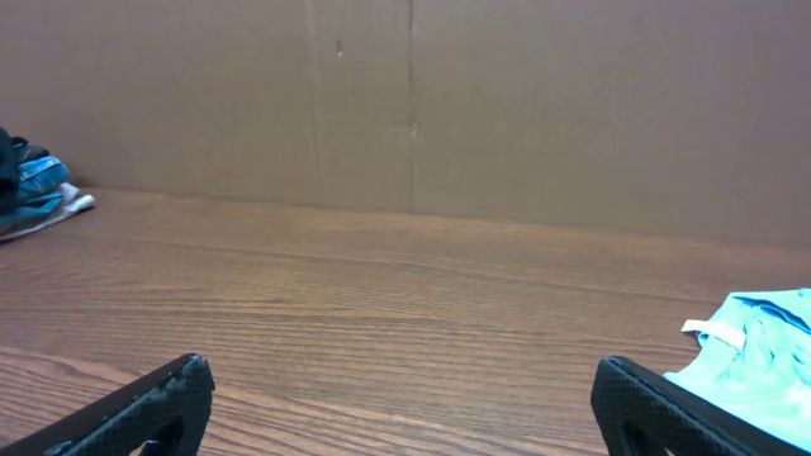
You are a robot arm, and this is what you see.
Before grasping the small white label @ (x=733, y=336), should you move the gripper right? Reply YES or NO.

YES.

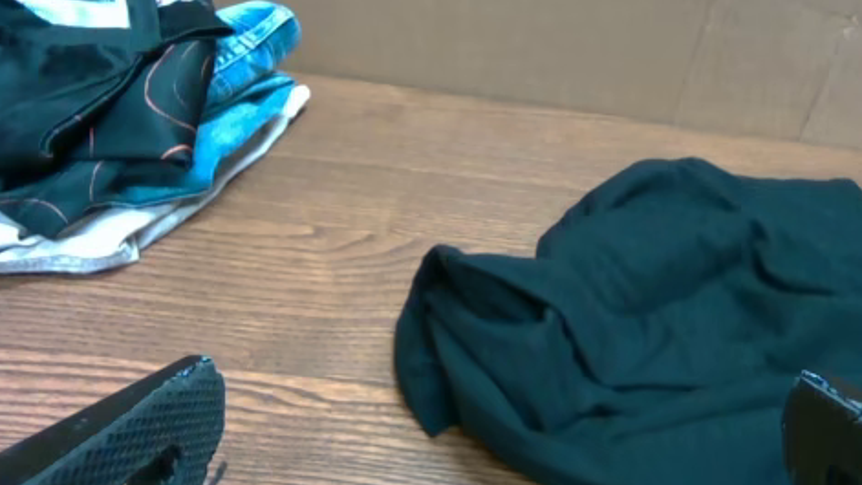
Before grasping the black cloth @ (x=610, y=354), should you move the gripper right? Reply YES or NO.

YES.

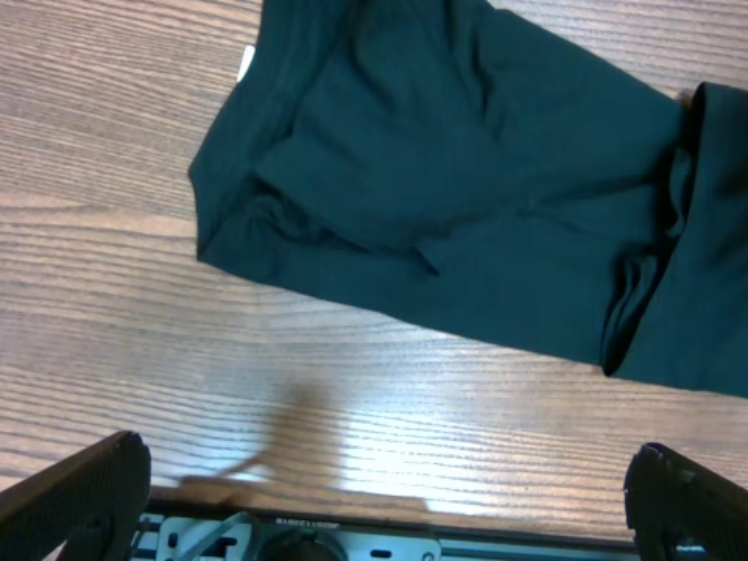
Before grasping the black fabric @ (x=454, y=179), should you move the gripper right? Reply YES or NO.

YES.

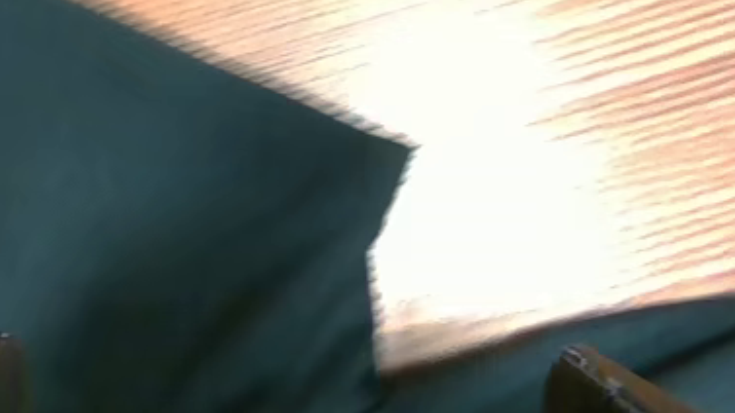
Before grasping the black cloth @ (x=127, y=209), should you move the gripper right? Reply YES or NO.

NO.

